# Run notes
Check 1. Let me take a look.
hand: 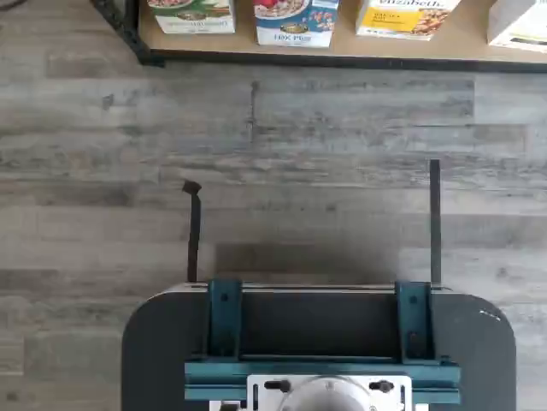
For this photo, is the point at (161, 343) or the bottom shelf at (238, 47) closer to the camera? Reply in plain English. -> Closer: the point at (161, 343)
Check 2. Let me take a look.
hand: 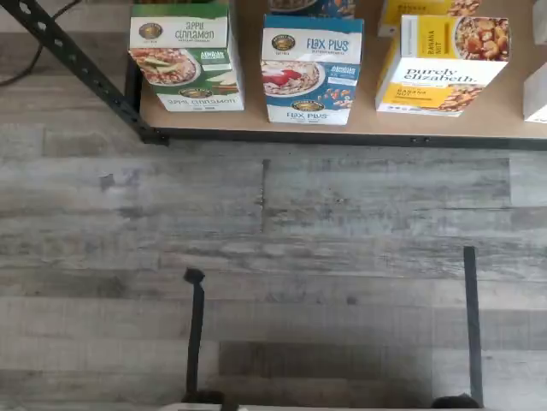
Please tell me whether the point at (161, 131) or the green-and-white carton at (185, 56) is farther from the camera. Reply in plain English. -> The point at (161, 131) is farther.
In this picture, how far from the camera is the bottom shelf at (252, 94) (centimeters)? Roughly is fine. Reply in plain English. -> It's roughly 85 centimeters from the lens.
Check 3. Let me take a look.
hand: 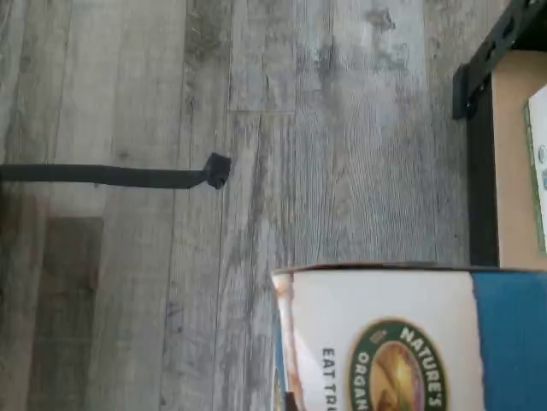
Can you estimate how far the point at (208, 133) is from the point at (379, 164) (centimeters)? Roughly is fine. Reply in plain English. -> Looks like 17 centimeters.
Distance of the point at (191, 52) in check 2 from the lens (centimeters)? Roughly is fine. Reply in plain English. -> Roughly 65 centimeters.
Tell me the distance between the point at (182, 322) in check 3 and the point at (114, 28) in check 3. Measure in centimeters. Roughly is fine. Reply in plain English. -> It's about 31 centimeters.
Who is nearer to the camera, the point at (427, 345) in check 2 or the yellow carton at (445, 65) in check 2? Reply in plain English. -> I'd say the yellow carton at (445, 65) in check 2.
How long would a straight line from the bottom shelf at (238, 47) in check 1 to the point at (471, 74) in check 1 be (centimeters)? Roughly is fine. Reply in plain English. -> It's about 45 centimeters.
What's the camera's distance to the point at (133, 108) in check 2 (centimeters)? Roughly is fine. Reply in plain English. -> About 76 centimeters.
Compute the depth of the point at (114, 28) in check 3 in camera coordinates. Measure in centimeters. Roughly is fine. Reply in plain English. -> Maybe 55 centimeters.
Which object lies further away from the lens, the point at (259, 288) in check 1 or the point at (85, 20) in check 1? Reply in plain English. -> My answer is the point at (85, 20) in check 1.
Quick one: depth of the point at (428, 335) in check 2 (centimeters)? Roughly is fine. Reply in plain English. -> Looks like 86 centimeters.
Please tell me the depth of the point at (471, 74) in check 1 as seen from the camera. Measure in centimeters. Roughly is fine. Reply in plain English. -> Depth: 100 centimeters.
